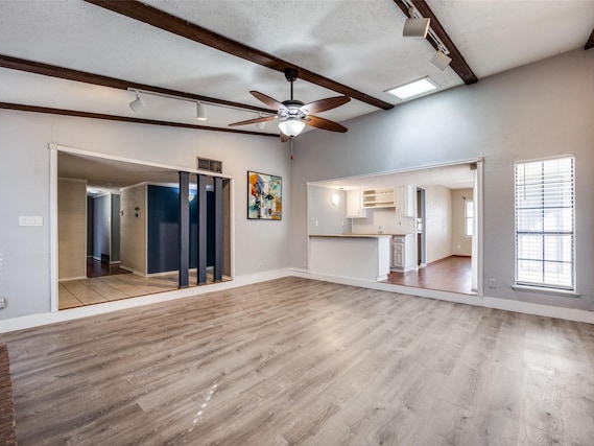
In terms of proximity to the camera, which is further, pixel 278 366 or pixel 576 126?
pixel 576 126

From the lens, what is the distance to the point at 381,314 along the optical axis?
3.89 m

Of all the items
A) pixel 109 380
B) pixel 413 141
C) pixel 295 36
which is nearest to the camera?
pixel 109 380

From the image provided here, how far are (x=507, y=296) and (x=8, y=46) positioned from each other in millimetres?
6269

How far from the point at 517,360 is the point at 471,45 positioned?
3.40 meters

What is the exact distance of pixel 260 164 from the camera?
6.09m

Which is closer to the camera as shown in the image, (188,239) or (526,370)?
(526,370)

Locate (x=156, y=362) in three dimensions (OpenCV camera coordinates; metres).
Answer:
(-1.29, 1.27, 2.48)

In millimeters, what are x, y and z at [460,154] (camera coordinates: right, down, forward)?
(2523, -1067, 4446)

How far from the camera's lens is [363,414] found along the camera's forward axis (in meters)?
1.85

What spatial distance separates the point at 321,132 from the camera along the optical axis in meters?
6.28

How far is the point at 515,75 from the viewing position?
4023mm

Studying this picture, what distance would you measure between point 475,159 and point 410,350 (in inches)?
123

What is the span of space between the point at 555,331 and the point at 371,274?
2.71m

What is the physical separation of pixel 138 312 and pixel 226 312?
1.27 metres

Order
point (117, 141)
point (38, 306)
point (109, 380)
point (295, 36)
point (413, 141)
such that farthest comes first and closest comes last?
point (413, 141) → point (117, 141) → point (38, 306) → point (295, 36) → point (109, 380)

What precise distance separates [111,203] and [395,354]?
910 centimetres

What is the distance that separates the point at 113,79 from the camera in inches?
119

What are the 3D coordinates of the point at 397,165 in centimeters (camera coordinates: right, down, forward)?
(178, -103, 509)

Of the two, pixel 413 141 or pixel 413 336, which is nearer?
pixel 413 336

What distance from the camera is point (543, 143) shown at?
3858mm

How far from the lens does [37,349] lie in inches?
107

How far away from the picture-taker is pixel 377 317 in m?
3.80
